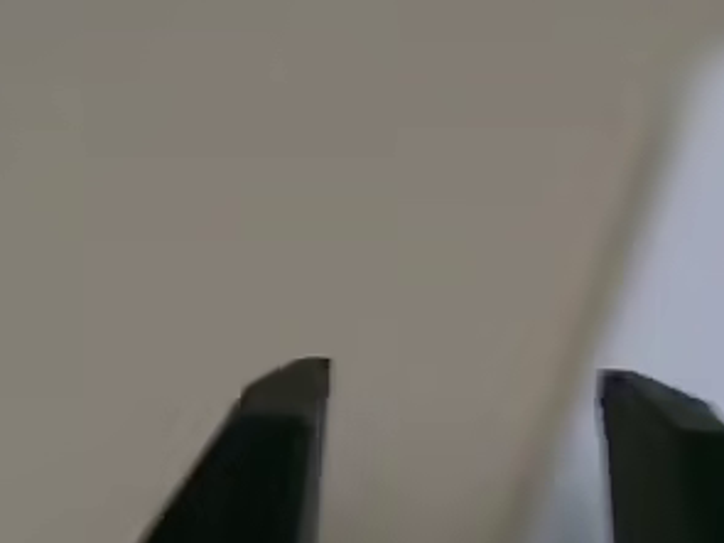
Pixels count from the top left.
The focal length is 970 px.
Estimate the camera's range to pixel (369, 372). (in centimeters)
19.6 centimeters
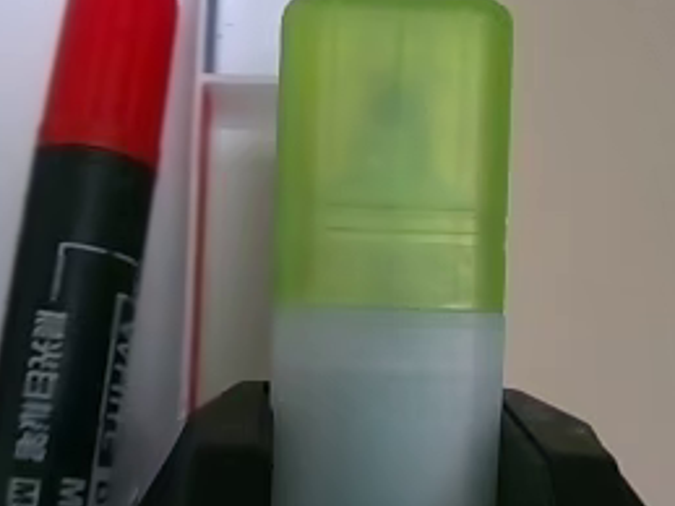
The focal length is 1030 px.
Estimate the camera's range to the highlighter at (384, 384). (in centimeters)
10.6 centimeters
